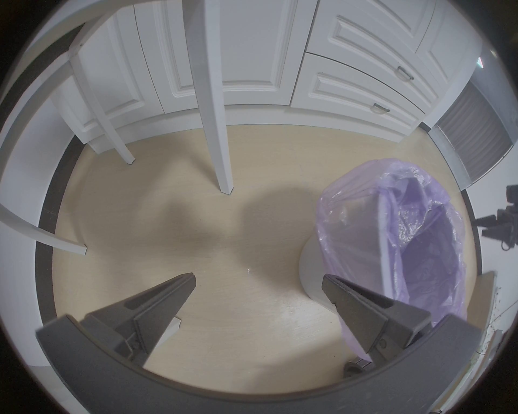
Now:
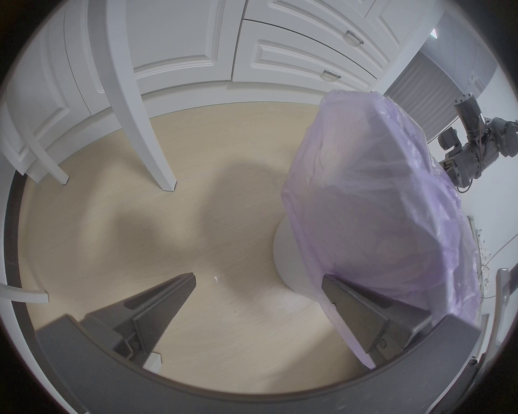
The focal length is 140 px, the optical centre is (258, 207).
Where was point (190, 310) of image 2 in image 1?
[219, 290]
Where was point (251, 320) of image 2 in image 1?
[265, 311]
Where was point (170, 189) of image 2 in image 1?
[227, 192]
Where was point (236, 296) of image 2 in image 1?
[259, 289]
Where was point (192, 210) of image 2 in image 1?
[241, 213]
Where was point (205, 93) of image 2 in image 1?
[265, 113]
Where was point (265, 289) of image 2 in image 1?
[284, 289]
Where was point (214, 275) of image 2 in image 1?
[247, 268]
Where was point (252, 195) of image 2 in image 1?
[291, 212]
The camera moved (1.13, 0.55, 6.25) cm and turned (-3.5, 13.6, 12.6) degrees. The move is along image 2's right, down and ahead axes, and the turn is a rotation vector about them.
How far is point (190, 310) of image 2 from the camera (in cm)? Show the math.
In image 1: (219, 290)
Lens distortion: too large to triangulate
Estimated depth: about 18.4 cm
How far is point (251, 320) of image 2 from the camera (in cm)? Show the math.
In image 1: (265, 311)
Lens distortion: too large to triangulate
Estimated depth: about 20.0 cm
